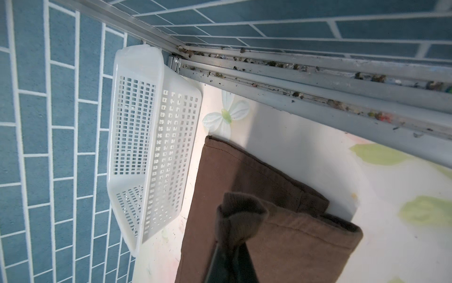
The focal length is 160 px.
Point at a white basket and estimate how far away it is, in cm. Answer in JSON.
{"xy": [156, 101], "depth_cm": 22.6}
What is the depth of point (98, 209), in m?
0.475
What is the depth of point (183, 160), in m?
0.330
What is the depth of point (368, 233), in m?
0.155
